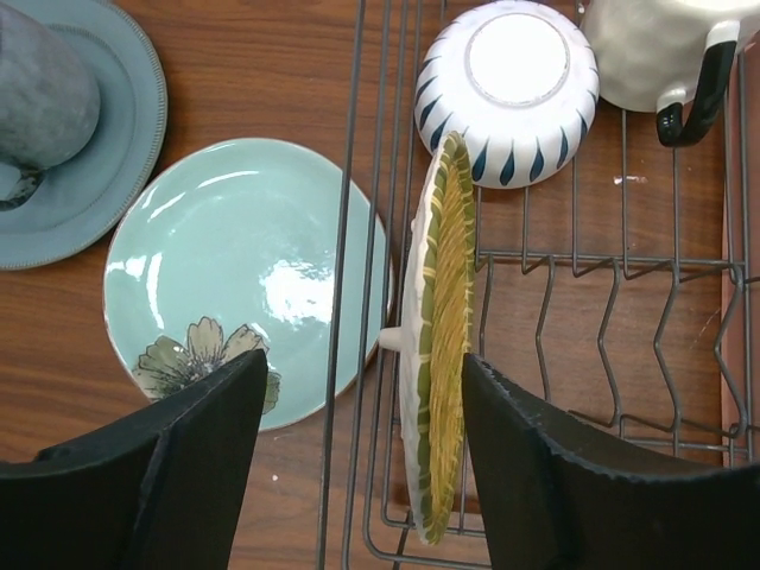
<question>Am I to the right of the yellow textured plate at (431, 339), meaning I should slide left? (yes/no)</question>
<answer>No</answer>
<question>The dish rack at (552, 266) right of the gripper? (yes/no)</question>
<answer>Yes</answer>
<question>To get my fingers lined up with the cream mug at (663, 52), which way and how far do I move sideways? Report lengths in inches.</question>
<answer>Should be 6.1 inches to the right.</answer>
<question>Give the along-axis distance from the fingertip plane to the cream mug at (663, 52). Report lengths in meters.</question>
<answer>0.171 meters ahead.</answer>
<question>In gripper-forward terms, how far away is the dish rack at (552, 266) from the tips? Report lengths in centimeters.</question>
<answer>Something like 13.0 centimeters.</answer>
